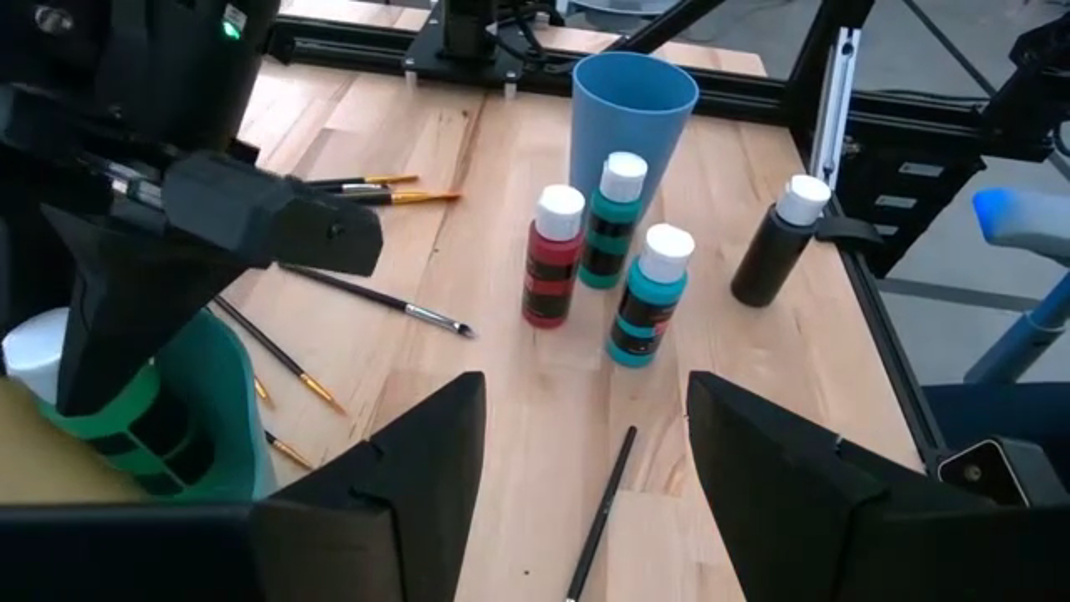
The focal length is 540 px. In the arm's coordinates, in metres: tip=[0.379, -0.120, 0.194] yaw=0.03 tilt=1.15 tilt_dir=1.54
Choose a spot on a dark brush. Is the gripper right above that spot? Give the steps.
Dark brush: pixel (604, 522)
Going straight down, the gripper lands: below the image
Error right in the image ≈ 0.047 m
Error up in the image ≈ 0.060 m
Image right, in the arm's axes = (cos(yaw), sin(yaw)) = (cos(0.03), sin(0.03)) = (1.000, 0.030)
Image up, in the arm's axes = (-sin(yaw), cos(yaw)) = (-0.030, 1.000)
Move = error right × image right + error up × image up = 0.047 × (1.000, 0.030) + 0.060 × (-0.030, 1.000) = (0.045, 0.061) m
New position = tip + move = (0.379, -0.120) + (0.045, 0.061) = (0.424, -0.059) m
Length of the move = √(0.045² + 0.061²) = 0.076 m
Lined up (within 0.02 m)? 0.076 ≥ 0.02, so no
